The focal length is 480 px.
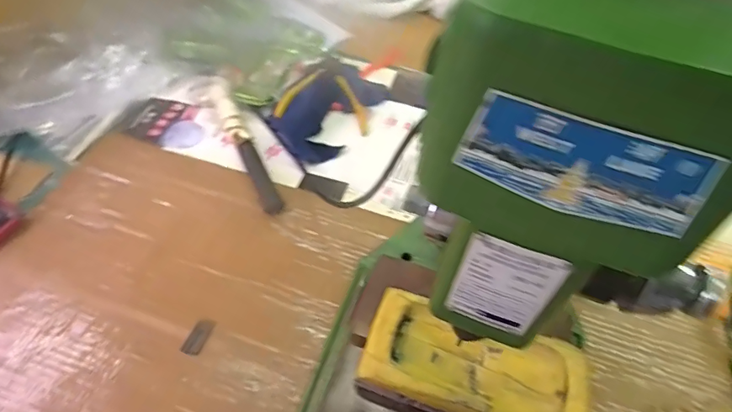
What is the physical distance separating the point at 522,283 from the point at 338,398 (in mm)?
212

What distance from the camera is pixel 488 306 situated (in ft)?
0.767

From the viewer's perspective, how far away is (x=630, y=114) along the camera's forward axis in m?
0.125

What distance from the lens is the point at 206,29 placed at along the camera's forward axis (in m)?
0.676

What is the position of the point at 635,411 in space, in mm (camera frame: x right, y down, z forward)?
(241, 184, 427)

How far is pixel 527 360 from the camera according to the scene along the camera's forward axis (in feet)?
1.219

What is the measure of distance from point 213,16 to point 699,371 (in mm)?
724

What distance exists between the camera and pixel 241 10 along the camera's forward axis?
69.5 cm

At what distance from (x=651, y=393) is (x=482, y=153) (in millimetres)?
404

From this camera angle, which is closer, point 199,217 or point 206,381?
point 206,381

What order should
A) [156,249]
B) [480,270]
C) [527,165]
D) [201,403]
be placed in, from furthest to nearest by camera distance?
[156,249] → [201,403] → [480,270] → [527,165]

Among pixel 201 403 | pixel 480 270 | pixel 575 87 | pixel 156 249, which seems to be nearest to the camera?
pixel 575 87

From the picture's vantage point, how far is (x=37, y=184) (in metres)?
0.547

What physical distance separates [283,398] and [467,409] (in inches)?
6.24

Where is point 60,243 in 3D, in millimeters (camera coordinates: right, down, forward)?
(-308, 38, 481)

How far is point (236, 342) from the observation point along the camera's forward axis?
436 mm

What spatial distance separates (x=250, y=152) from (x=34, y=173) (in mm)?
246

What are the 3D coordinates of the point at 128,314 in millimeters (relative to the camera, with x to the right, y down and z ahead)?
(-222, 101, 446)

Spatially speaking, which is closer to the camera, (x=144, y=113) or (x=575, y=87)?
(x=575, y=87)

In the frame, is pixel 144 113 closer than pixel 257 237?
No

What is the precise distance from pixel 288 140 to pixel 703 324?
1.633 ft

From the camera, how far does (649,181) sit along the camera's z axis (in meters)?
0.137

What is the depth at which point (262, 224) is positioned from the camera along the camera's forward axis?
52.0 centimetres
